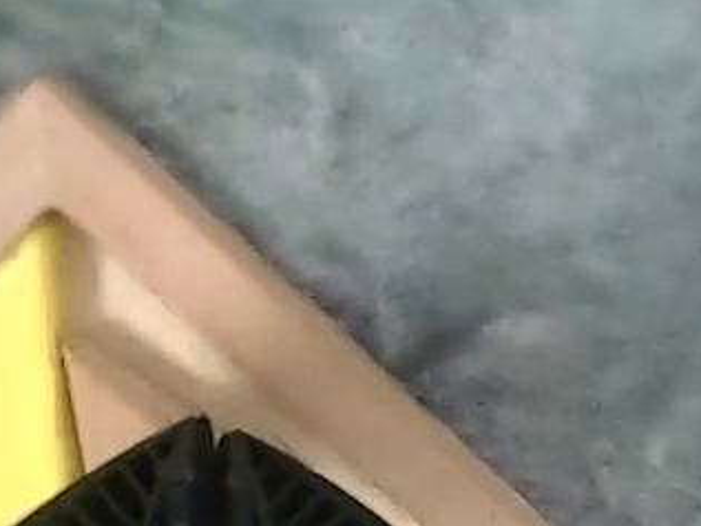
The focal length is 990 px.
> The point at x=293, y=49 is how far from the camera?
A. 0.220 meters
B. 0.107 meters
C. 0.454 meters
B. 0.107 meters
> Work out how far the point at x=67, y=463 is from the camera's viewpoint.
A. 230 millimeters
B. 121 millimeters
B. 121 millimeters
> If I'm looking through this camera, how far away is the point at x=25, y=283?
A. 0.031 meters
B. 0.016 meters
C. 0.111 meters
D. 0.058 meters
C. 0.111 meters
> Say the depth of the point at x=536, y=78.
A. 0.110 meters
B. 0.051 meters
A. 0.110 meters
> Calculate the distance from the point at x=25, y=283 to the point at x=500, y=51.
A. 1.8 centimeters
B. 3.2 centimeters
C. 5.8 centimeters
C. 5.8 centimeters
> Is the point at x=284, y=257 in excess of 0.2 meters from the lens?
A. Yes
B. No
B. No
